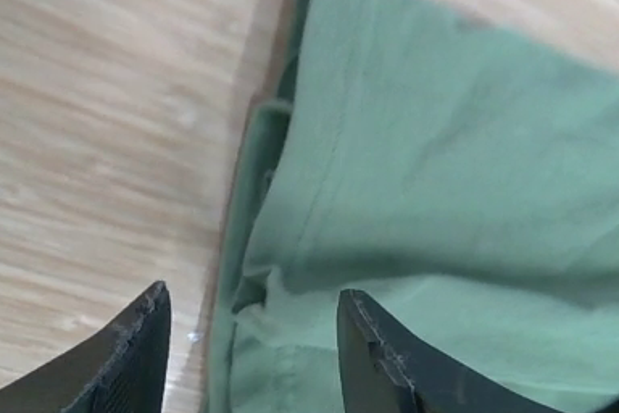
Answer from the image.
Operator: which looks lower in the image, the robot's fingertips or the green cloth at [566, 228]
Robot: the robot's fingertips
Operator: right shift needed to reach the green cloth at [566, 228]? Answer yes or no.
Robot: yes
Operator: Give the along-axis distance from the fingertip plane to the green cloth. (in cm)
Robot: 7.6
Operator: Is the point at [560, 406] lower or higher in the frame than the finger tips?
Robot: lower
